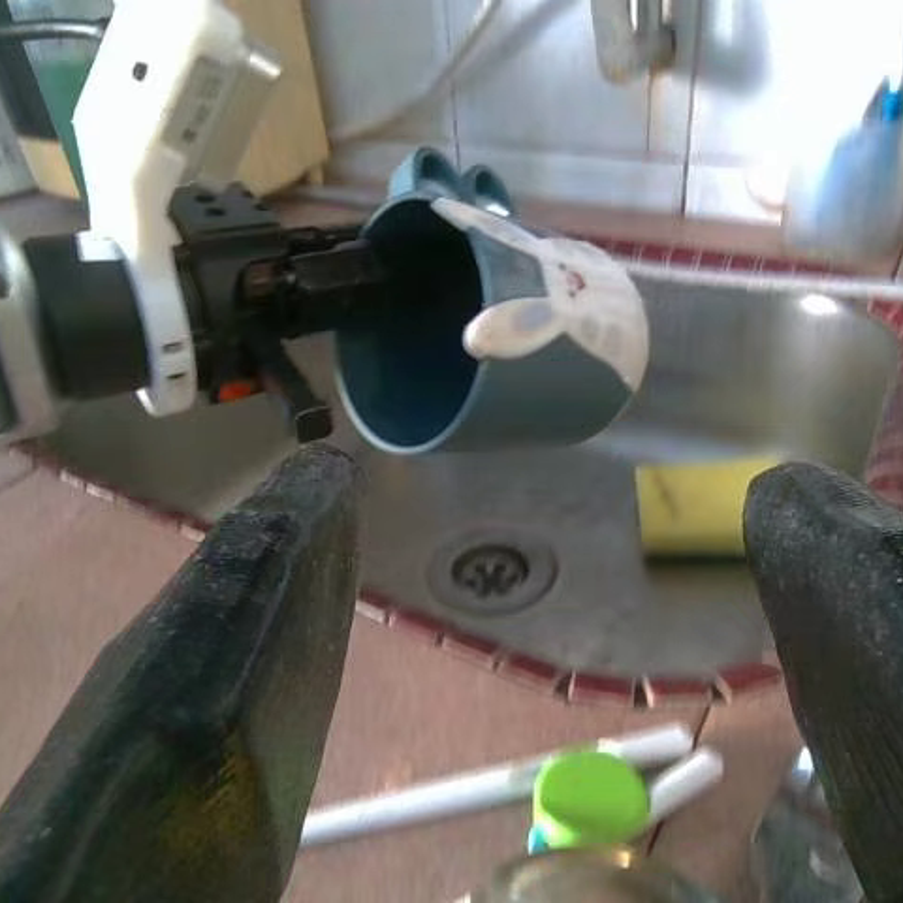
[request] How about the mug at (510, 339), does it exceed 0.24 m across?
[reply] No.
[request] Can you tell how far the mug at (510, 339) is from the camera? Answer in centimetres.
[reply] 22.6
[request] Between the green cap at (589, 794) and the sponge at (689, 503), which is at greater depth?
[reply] sponge
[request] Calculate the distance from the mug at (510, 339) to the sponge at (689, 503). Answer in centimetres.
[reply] 29.8
